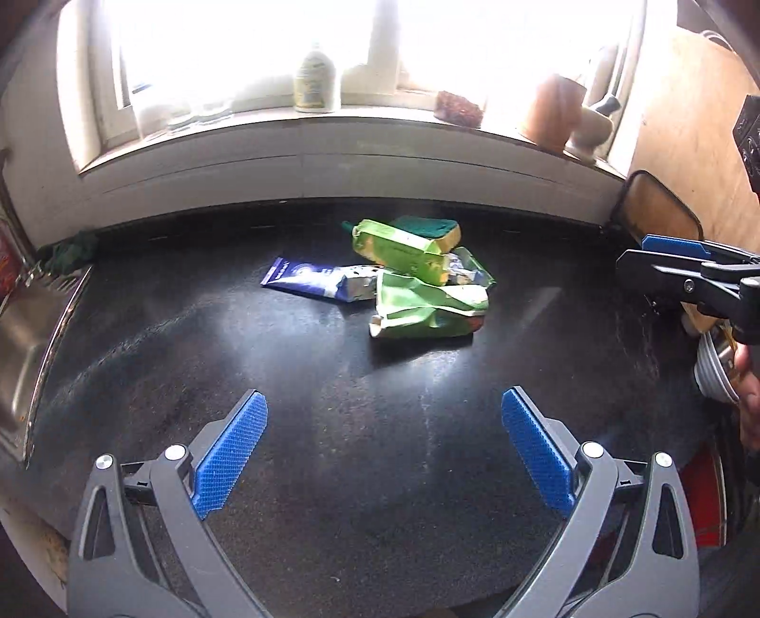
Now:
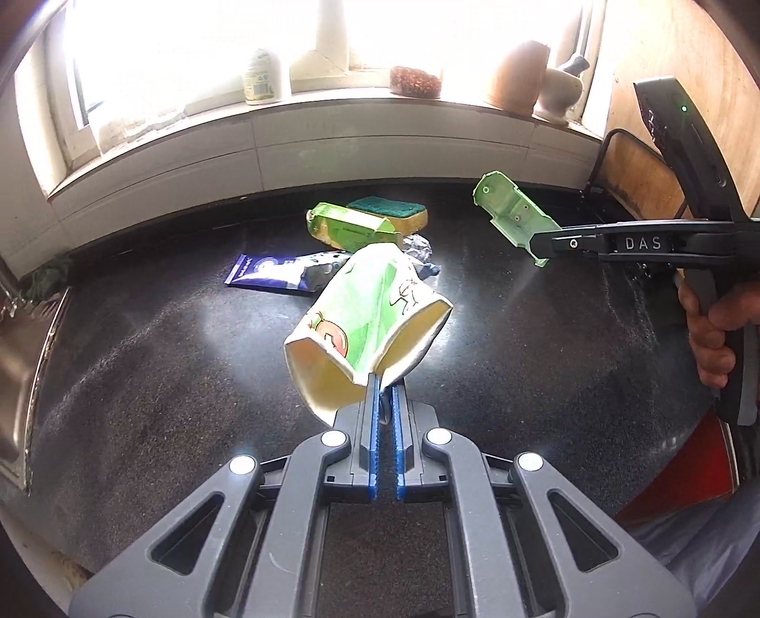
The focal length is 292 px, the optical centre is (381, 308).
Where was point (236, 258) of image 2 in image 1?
[273, 260]
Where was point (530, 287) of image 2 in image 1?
[548, 315]
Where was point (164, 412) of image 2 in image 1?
[190, 403]
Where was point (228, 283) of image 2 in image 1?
[264, 284]
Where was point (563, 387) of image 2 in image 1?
[571, 411]
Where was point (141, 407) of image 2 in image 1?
[166, 396]
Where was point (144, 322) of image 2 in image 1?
[174, 311]
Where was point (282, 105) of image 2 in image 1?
[332, 117]
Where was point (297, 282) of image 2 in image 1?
[334, 290]
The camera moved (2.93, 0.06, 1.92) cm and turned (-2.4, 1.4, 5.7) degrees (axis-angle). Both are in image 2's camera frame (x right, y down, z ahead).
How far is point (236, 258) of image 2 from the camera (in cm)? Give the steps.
Same point in image 1: (273, 260)
Lens distortion: too large to triangulate
Estimated depth: about 36.0 cm
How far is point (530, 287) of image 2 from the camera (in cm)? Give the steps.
Same point in image 1: (548, 315)
Lens distortion: too large to triangulate
Estimated depth: about 35.6 cm
